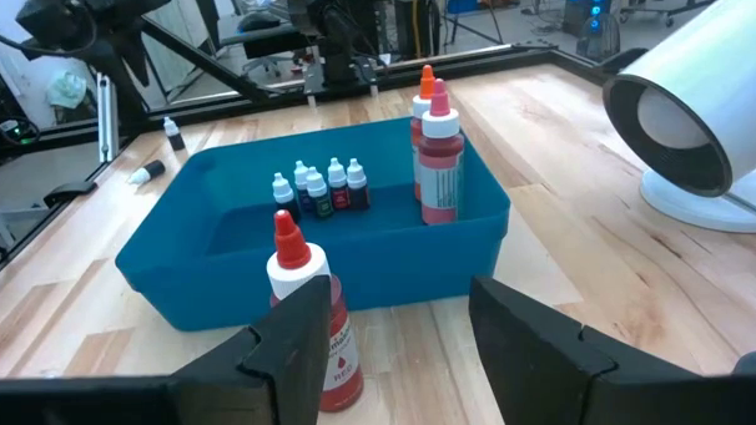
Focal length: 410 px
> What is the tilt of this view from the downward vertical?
Roughly 57°.
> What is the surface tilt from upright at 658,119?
Roughly 13°.
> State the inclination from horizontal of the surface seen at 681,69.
Roughly 23°.
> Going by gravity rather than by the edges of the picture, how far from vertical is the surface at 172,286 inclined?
Roughly 7°.
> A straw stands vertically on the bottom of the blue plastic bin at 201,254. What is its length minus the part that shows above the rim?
Roughly 7cm.
